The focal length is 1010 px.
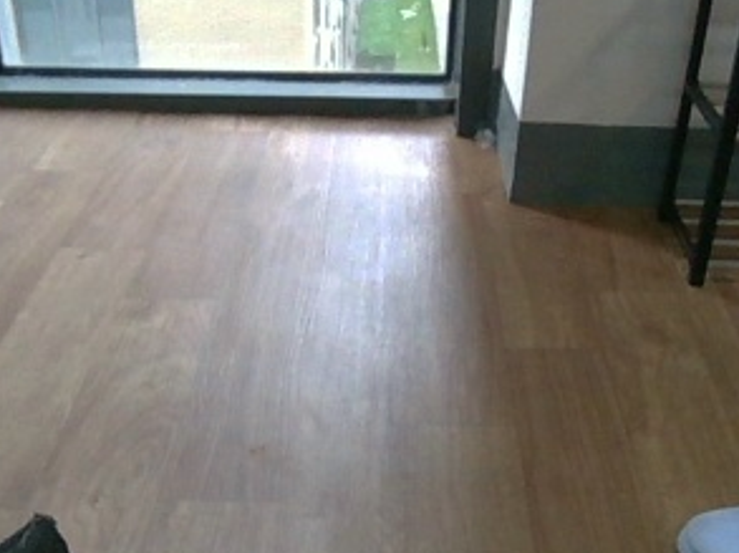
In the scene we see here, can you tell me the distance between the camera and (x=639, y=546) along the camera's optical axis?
2.603ft

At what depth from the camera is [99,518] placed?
2.652ft

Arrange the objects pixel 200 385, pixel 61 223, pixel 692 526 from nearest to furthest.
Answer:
pixel 692 526 → pixel 200 385 → pixel 61 223

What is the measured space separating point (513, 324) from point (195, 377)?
34.7 centimetres

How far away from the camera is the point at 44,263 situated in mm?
1223

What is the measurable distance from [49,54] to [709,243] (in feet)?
4.09

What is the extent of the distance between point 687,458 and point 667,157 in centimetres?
59.7

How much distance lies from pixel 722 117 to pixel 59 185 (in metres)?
0.90

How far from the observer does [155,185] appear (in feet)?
4.76

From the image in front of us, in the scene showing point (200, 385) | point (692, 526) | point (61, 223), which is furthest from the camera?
point (61, 223)

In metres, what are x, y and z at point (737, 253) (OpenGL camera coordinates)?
(0.464, 0.028, -1.263)

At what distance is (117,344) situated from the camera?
3.451ft

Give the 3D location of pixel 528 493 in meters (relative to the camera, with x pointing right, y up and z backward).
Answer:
(0.135, -0.185, -0.846)

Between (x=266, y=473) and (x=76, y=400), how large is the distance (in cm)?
21.9

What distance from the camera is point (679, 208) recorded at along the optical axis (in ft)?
4.49

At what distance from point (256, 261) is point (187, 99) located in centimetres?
63.0

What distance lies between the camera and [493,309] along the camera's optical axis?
1125mm

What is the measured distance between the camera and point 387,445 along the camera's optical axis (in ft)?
2.94

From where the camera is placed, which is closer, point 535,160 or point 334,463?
point 334,463

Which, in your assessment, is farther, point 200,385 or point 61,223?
point 61,223

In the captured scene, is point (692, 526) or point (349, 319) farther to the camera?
point (349, 319)

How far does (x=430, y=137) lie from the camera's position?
1637mm

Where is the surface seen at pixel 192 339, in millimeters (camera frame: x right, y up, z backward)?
(-186, -68, -1064)
